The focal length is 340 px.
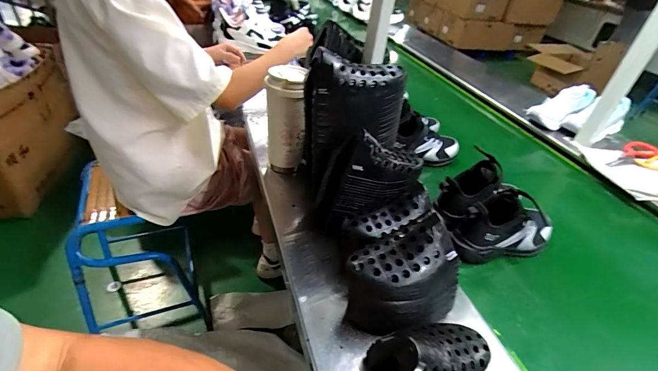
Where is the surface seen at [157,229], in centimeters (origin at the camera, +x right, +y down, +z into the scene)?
(-65.3, 17.0, 130.5)

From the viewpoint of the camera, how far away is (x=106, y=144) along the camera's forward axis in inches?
29.63

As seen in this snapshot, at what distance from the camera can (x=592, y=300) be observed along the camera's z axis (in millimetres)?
525

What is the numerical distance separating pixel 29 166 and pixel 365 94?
1589mm

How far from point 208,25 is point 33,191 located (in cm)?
117.7

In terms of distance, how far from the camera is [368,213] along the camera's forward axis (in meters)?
0.469

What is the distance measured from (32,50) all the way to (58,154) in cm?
48.3

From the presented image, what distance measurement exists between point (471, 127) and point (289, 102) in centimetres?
64.1

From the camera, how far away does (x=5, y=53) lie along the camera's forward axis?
1.415 m

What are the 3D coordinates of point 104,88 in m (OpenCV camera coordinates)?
(-0.466, -0.201, 0.712)

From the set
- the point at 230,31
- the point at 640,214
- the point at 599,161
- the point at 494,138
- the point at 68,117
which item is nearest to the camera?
the point at 640,214

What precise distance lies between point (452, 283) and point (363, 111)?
25.6 cm

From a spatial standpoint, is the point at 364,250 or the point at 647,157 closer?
the point at 364,250

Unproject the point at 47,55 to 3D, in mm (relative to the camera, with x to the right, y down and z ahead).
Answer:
(-1393, -642, 1704)

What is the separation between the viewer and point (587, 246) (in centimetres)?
62.1

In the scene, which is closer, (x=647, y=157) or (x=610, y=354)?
(x=610, y=354)

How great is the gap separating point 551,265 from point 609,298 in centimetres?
8.8

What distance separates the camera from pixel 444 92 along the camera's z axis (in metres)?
1.148

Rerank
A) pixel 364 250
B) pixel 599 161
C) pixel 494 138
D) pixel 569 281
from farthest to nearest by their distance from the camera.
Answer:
1. pixel 494 138
2. pixel 599 161
3. pixel 569 281
4. pixel 364 250

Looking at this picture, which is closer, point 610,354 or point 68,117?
point 610,354

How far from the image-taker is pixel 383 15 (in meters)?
0.503

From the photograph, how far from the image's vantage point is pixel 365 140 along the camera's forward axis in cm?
45.0

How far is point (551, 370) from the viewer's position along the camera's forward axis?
0.430 m
